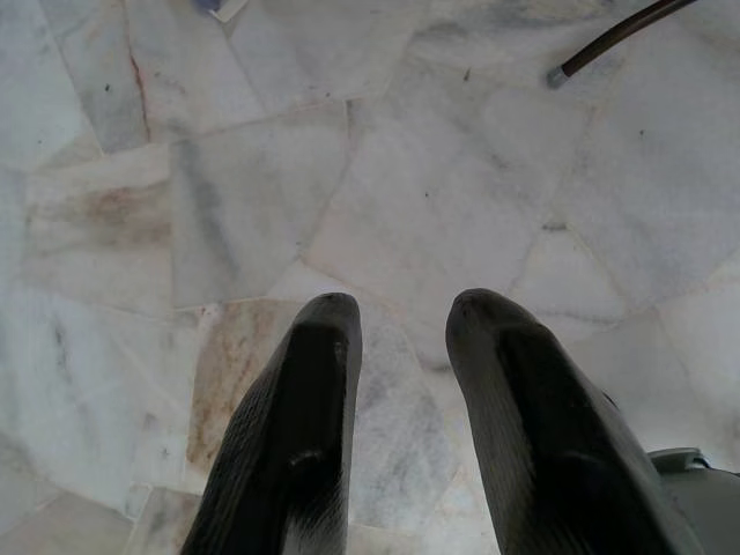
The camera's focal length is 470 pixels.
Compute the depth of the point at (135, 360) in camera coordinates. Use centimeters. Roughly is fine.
84 centimetres.
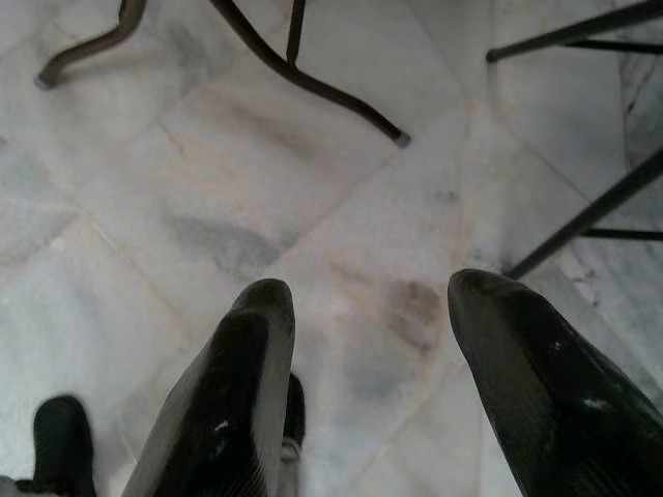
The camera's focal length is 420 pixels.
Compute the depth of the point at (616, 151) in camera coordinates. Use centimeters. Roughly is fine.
82 centimetres.
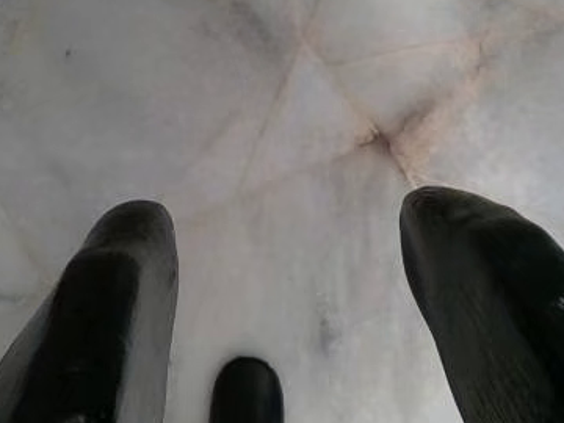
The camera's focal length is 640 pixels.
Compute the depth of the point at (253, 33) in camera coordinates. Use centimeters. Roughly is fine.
71 centimetres.
